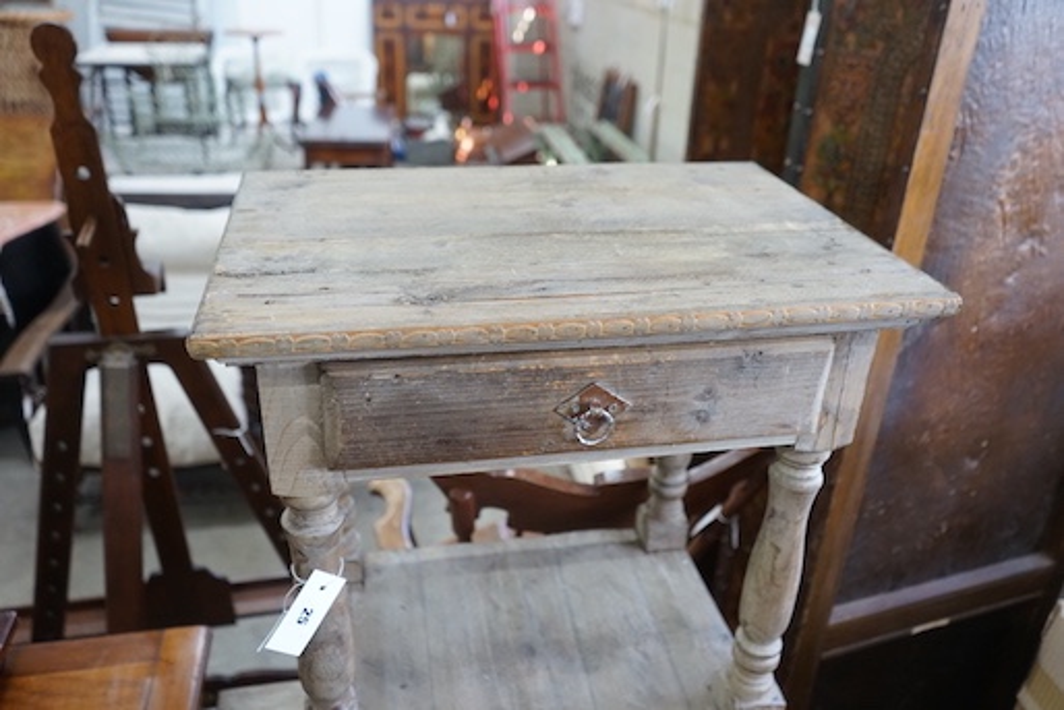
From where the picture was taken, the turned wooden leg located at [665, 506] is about 1371 millimetres away.
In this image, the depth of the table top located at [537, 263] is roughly 989 millimetres.
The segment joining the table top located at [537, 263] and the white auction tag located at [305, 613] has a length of 331 millimetres.
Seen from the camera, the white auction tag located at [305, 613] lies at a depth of 990 millimetres.
